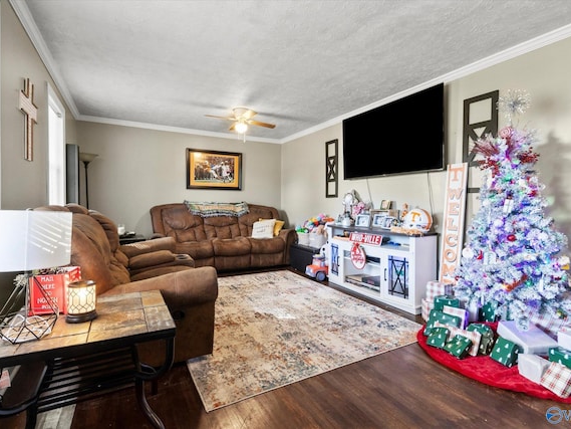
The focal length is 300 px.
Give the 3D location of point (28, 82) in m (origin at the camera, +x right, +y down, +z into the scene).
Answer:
(-1.88, -0.96, 2.22)

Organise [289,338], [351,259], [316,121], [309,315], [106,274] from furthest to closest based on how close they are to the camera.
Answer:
[316,121] > [351,259] > [309,315] > [289,338] > [106,274]

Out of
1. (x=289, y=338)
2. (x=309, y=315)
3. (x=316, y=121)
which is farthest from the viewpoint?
(x=316, y=121)

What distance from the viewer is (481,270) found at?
2252 millimetres

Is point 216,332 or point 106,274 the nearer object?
point 106,274

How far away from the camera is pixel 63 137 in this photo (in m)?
3.63

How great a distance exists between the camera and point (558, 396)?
1686mm

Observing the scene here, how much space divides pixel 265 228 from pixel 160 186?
1.97 meters

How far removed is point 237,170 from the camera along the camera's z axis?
232 inches

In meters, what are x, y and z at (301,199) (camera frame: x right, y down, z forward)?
(0.30, -0.29, 5.74)

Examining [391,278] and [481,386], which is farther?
[391,278]

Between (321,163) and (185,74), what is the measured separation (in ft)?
8.84

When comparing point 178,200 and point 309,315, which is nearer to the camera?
point 309,315

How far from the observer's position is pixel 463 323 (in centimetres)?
239

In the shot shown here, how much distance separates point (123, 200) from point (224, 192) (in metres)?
1.71

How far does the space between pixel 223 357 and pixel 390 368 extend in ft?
3.78

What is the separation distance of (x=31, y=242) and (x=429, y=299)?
2.95m

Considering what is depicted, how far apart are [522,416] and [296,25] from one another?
2769 millimetres

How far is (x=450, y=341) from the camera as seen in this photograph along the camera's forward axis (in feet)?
7.34

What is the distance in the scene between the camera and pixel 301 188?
573 cm

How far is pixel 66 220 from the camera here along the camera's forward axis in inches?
51.6

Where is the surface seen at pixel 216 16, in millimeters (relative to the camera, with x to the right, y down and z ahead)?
(-483, -1378, 2114)

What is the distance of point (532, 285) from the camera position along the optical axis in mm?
2103
